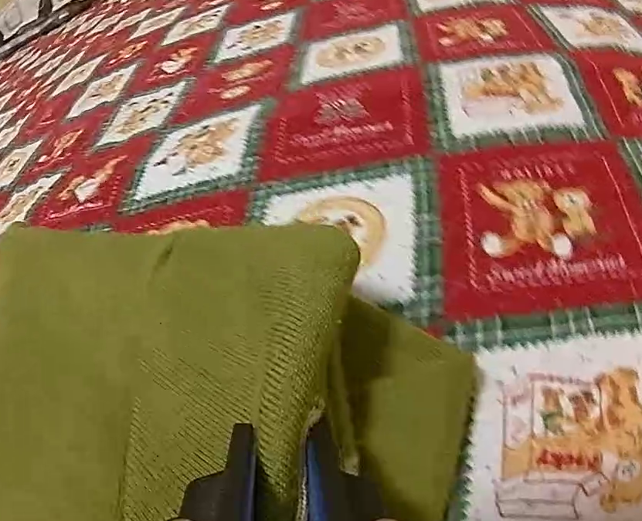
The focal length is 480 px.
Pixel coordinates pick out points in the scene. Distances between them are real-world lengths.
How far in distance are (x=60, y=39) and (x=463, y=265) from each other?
3.467 feet

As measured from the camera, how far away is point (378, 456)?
120 millimetres

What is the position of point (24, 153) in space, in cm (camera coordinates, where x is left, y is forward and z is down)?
(31.8, 43.9, -12.7)

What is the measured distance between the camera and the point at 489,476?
0.127 meters

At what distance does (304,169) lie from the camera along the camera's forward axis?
0.249m

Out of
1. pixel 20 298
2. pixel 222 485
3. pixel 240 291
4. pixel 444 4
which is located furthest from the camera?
pixel 444 4

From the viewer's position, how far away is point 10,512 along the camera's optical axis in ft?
0.353

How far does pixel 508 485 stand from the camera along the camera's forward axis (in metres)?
0.123

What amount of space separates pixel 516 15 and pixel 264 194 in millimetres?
248

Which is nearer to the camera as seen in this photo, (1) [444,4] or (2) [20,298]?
(2) [20,298]

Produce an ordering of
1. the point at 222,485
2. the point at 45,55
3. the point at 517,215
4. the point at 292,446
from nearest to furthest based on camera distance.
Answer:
the point at 222,485 → the point at 292,446 → the point at 517,215 → the point at 45,55

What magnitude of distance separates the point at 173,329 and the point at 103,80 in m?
0.476

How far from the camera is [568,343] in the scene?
147 mm

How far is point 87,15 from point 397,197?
111.4cm

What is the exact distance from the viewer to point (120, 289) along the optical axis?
153 millimetres

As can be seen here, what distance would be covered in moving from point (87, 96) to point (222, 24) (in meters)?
0.171

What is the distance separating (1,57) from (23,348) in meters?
1.525

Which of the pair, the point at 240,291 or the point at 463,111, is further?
the point at 463,111

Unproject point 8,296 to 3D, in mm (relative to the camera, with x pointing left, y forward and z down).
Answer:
(128, 165, 11)

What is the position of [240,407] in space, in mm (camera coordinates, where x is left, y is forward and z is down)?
(19, 108, 35)

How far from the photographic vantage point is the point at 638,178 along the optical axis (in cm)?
18.5

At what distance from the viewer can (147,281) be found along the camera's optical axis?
0.151m
